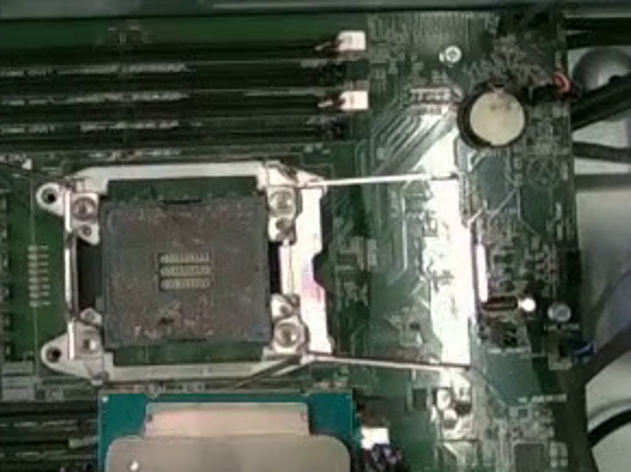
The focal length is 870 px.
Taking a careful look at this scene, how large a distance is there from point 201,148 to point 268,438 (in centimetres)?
16.7

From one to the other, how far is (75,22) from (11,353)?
0.120 meters

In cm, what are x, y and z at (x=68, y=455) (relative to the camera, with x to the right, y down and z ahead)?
(-8.6, 7.7, 29.8)

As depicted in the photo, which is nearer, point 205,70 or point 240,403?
point 240,403

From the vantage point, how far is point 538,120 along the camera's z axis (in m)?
0.330

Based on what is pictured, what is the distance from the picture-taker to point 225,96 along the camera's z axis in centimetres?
30.5

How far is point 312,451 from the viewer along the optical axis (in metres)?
0.156

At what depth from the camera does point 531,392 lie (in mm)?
333

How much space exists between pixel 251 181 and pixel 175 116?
0.036m

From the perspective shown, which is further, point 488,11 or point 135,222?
point 488,11

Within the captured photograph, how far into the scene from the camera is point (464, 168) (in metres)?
0.325

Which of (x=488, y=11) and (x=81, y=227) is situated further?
(x=488, y=11)

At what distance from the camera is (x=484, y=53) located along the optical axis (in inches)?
12.80

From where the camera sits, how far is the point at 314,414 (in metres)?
0.163

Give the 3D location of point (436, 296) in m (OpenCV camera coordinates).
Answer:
(0.042, 0.021, 0.324)

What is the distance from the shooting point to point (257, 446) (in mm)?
154

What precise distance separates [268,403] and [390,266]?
0.542 feet
